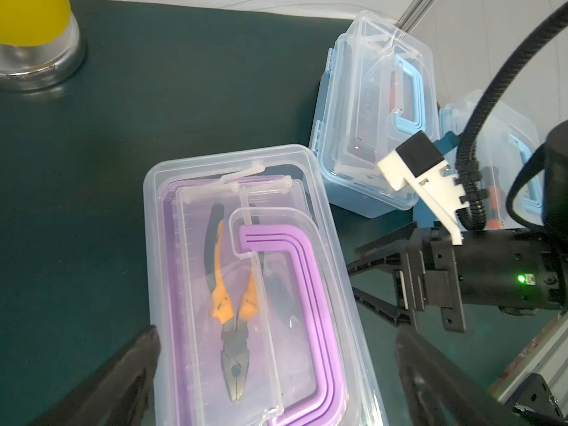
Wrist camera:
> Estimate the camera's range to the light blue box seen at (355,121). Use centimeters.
29.1 centimeters, roughly.
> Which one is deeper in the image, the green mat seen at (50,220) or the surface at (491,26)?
My answer is the surface at (491,26).
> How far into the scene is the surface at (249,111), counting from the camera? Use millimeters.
It's 373 millimeters away.
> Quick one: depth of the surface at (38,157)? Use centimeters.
The depth is 25.9 centimeters.
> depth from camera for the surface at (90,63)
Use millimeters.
I'd say 310 millimeters.
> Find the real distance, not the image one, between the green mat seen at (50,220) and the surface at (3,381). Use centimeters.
Roughly 13.6 centimeters.
